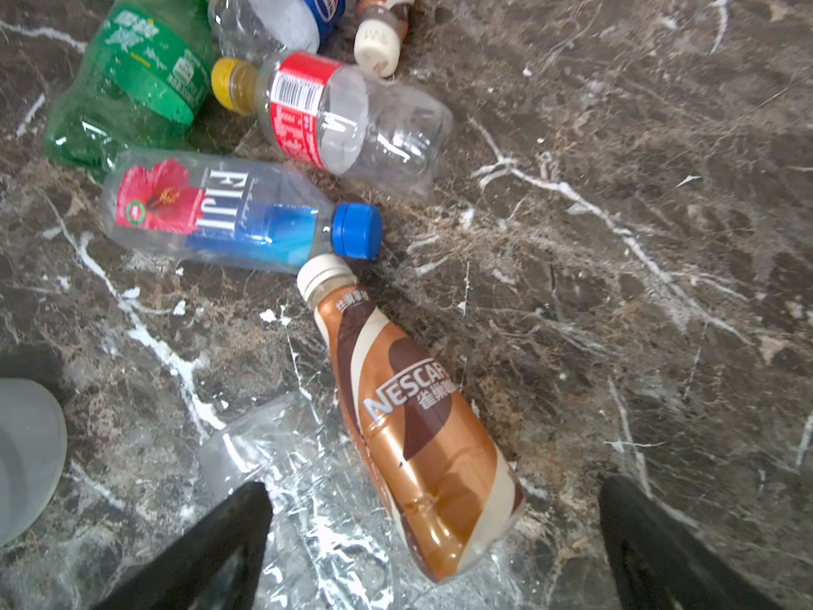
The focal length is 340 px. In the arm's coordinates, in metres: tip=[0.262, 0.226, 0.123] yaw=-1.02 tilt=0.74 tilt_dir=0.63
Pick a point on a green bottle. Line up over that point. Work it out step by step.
Green bottle: pixel (135, 96)
Going straight down, the gripper lands at: (440, 464)
Gap right in the picture ≈ -0.193 m
Gap up in the picture ≈ 0.200 m
Picture right, in the arm's axes = (cos(yaw), sin(yaw)) = (cos(-1.02), sin(-1.02)) = (0.523, -0.852)
Picture up, in the arm's axes = (-sin(yaw), cos(yaw)) = (0.852, 0.523)
Move = gap right × picture right + gap up × picture up = -0.193 × (0.523, -0.852) + 0.200 × (0.852, 0.523) = (0.069, 0.269) m
New position = tip + move = (0.262, 0.226) + (0.069, 0.269) = (0.331, 0.495) m
Length of the move = √(0.069² + 0.269²) = 0.278 m
Already lined up (within 0.02 m)? 0.278 ≥ 0.02, so no
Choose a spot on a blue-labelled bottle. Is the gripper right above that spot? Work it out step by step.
Blue-labelled bottle: pixel (223, 210)
Going straight down, the gripper lands at: (440, 464)
Gap right in the picture ≈ -0.116 m
Gap up in the picture ≈ 0.118 m
Picture right, in the arm's axes = (cos(yaw), sin(yaw)) = (cos(-1.02), sin(-1.02)) = (0.523, -0.852)
Picture up, in the arm's axes = (-sin(yaw), cos(yaw)) = (0.852, 0.523)
Move = gap right × picture right + gap up × picture up = -0.116 × (0.523, -0.852) + 0.118 × (0.852, 0.523) = (0.040, 0.161) m
New position = tip + move = (0.262, 0.226) + (0.040, 0.161) = (0.302, 0.387) m
Length of the move = √(0.040² + 0.161²) = 0.166 m
Lined up (within 0.02 m)? 0.166 ≥ 0.02, so no
